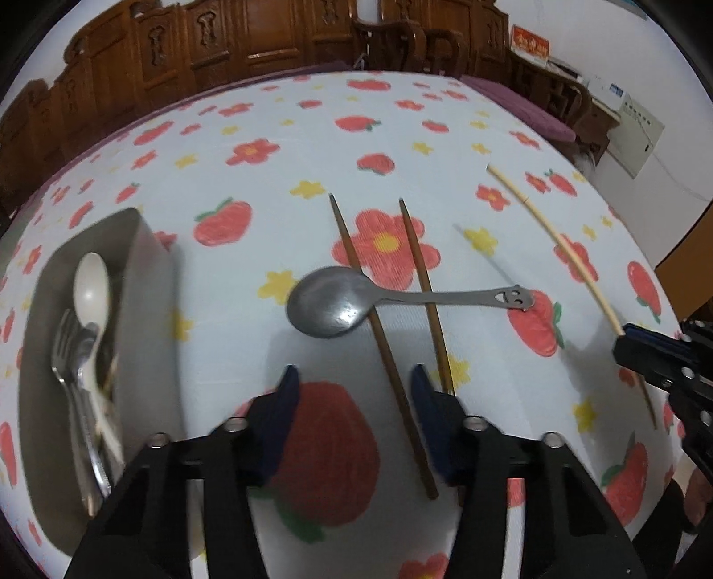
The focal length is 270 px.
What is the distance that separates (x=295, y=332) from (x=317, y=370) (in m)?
0.03

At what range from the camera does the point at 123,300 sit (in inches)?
3.63

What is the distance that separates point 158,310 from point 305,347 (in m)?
0.09

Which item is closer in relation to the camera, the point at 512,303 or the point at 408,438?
the point at 408,438

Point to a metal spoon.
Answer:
(338,303)

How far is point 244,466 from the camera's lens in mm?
62

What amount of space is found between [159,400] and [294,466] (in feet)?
0.24

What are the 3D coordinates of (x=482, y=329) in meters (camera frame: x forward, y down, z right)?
(0.153, 0.016, 0.076)

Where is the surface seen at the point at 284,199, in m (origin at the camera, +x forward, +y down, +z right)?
(0.200, -0.082, -0.056)

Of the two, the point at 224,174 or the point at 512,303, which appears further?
the point at 224,174

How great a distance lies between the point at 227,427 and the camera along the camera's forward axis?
73 millimetres

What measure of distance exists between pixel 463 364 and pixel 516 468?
0.08m

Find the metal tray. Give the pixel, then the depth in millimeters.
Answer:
(146, 311), 112 millimeters

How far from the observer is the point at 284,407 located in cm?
9.4

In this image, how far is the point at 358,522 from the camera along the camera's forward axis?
101 millimetres

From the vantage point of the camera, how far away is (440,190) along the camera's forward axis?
0.21 m

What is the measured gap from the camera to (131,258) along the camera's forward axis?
103 millimetres

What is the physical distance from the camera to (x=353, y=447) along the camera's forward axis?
12.0cm

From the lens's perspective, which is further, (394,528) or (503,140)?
(503,140)

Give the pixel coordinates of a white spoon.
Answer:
[92,284]
